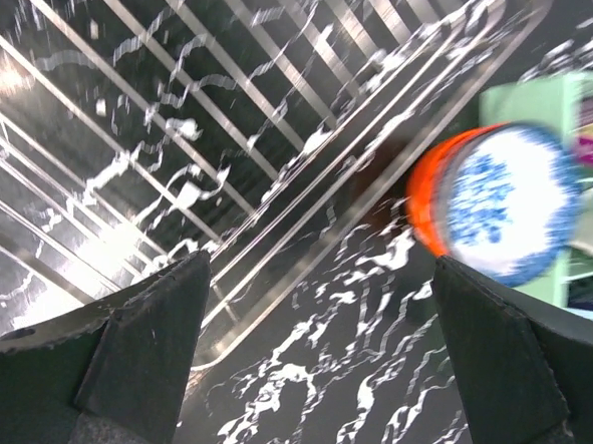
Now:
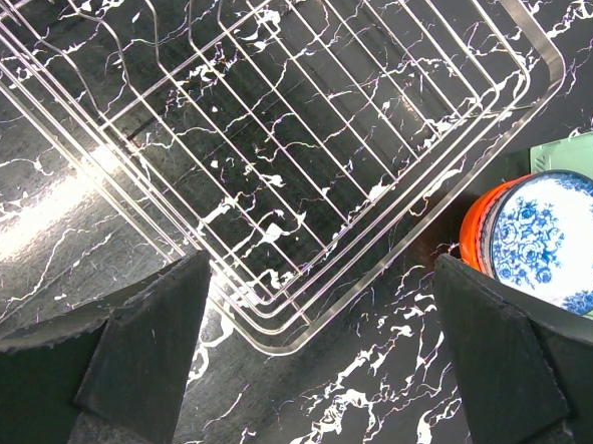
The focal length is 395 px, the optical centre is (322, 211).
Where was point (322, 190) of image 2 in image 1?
[249, 140]
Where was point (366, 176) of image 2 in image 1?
[302, 123]
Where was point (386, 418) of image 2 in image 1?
[327, 388]
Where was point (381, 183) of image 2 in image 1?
[321, 131]
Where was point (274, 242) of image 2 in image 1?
[189, 208]
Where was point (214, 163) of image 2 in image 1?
[100, 108]
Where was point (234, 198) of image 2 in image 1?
[133, 153]
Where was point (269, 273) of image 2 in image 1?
[185, 244]
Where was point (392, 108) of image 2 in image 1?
[334, 36]
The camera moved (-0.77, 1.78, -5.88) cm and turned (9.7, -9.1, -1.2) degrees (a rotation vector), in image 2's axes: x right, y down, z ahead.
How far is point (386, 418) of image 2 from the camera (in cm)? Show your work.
Same point in image 1: (327, 388)
Lens distortion: small
Without the rotation = (327, 388) rotated by (-9.7, 9.1, 1.2) degrees = (389, 480)
Parallax in y = 480 − 418 = 62 px
Pixels from centre = 480 − 211 = 269 px
Depth = (focal length × move down − pixels from centre × move ahead) / parallax = (395 × 1.78 − 269 × (-5.88)) / 62 = (703.1 − (-1581.72)) / 62 = 2284.82 / 62 = 36.9 cm
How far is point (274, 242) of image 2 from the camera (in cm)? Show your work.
Same point in image 1: (189, 208)
Lens distortion: small
Without the rotation = (189, 208) rotated by (-9.7, 9.1, 1.2) degrees = (254, 272)
Parallax in y = 272 − 242 = 30 px
Pixels from centre = 272 − 211 = 61 px
Depth = (focal length × move down − pixels from centre × move ahead) / parallax = (395 × 1.78 − 61 × (-5.88)) / 30 = (703.1 − (-358.68)) / 30 = 1061.78 / 30 = 35.4 cm
